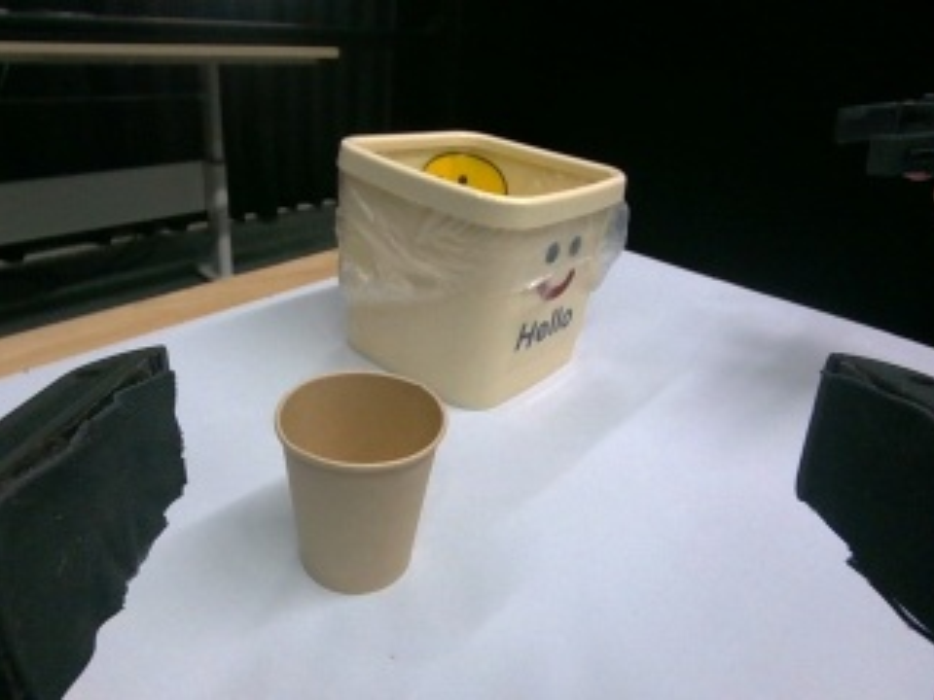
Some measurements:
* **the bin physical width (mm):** 193
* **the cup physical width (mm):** 56
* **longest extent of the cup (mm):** 100
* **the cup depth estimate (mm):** 312
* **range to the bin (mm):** 365
